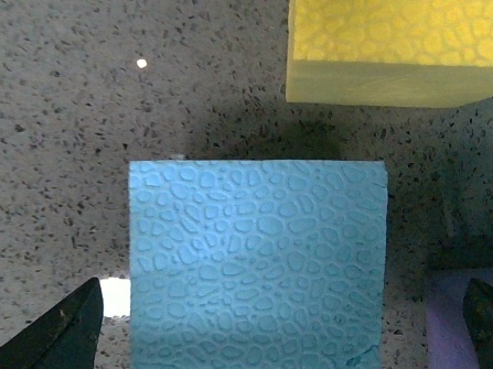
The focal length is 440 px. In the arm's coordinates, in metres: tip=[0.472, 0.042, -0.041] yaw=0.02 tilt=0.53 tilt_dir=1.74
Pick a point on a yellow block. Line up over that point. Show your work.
Yellow block: pixel (437, 10)
Going straight down, the gripper lands at: (273, 289)
Gap right in the picture ~ 0.029 m
Gap up in the picture ~ 0.057 m
Picture right, in the arm's axes = (cos(yaw), sin(yaw)) = (cos(0.02), sin(0.02)) = (1.000, 0.020)
Picture up, in the arm's axes = (-sin(yaw), cos(yaw)) = (-0.020, 1.000)
Move = gap right * picture right + gap up * picture up = 0.029 * (1.000, 0.020) + 0.057 * (-0.020, 1.000) = (0.028, 0.058) m
Goal = tip + move = (0.472, 0.042) + (0.028, 0.058) = (0.500, 0.100) m
Length of the move = sqrt(0.028**2 + 0.058**2) = 0.064 m
Lined up before moving (within 0.02 m)? 0.064 >= 0.02, so no
